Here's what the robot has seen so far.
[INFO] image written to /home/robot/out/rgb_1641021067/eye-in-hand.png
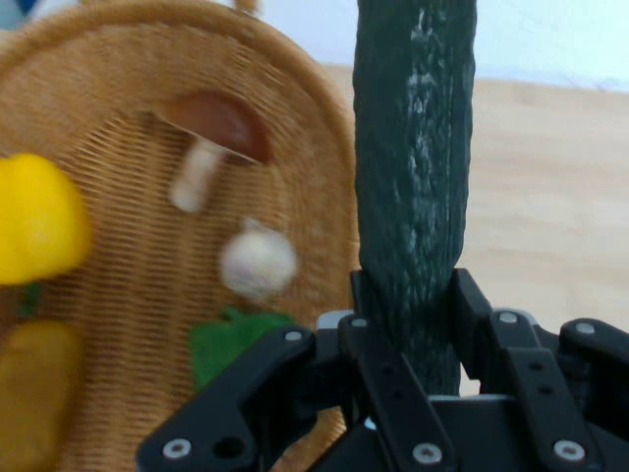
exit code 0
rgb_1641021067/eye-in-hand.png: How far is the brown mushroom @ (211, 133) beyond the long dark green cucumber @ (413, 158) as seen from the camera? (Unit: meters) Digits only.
0.193

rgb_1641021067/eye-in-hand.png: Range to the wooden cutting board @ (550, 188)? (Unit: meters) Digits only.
0.459

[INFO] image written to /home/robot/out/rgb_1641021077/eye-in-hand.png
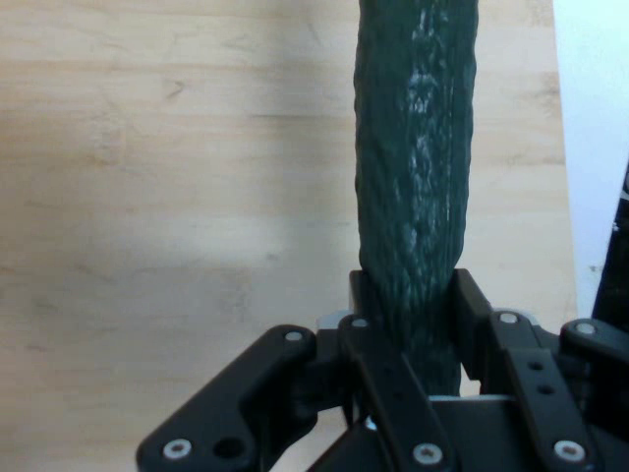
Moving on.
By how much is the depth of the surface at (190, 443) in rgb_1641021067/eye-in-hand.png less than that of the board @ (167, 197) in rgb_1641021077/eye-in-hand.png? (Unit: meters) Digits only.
0.167

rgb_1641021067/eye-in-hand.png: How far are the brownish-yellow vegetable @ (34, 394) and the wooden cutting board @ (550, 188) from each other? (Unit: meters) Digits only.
0.380

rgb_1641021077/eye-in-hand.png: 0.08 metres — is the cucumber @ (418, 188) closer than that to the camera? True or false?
False

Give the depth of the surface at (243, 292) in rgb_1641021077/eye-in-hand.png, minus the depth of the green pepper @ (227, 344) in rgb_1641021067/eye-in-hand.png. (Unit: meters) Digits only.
-0.066

